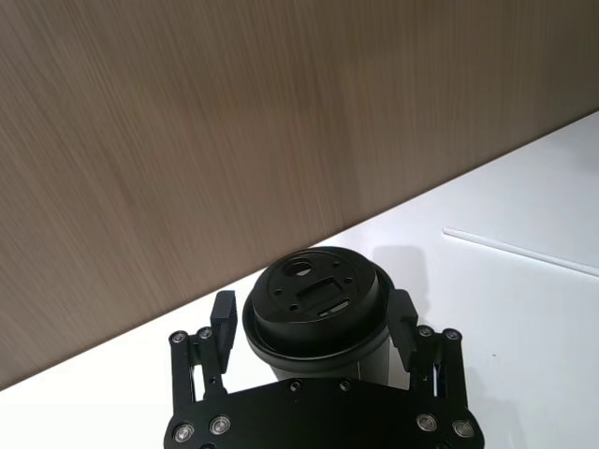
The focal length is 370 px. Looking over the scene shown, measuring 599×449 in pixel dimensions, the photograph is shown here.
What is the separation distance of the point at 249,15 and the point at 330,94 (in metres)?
0.110

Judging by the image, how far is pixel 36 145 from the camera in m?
0.286

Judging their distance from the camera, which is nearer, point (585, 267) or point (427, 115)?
point (585, 267)

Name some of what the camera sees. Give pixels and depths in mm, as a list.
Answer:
- straw [519,250]: 356 mm

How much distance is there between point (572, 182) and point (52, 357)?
0.601m

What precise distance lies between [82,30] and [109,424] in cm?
30.3

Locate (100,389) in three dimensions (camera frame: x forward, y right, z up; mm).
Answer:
(319, -173, -143)

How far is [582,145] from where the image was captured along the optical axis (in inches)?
20.04

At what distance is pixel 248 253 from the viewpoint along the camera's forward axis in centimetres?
41.1

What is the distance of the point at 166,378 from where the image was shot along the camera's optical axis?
31.5 cm

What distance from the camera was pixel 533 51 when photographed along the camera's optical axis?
483 mm

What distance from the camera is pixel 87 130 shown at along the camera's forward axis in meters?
0.298

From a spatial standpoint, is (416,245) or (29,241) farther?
(416,245)

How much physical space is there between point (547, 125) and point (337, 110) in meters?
0.379

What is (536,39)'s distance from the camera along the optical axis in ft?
1.565

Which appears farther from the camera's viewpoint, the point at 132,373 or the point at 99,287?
the point at 99,287

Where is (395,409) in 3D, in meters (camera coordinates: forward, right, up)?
(0.115, 0.030, -0.057)

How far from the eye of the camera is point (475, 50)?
44.2 centimetres
